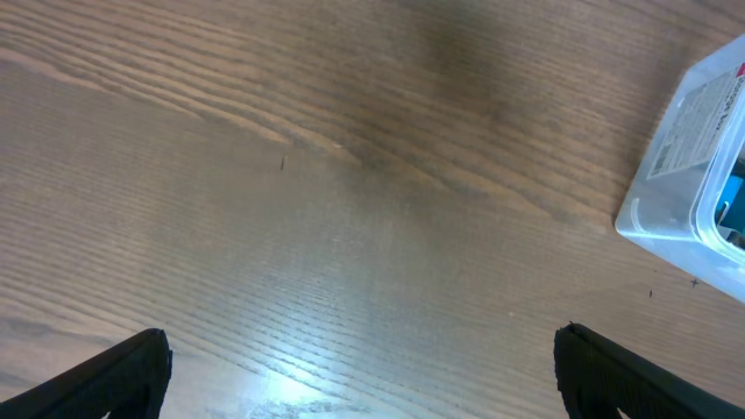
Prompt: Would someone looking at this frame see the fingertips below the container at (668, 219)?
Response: yes

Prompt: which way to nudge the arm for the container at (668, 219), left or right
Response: right

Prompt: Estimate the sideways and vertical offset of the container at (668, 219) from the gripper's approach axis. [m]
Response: right 0.194 m, down 0.041 m

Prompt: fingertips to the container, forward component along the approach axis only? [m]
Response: 0.148 m

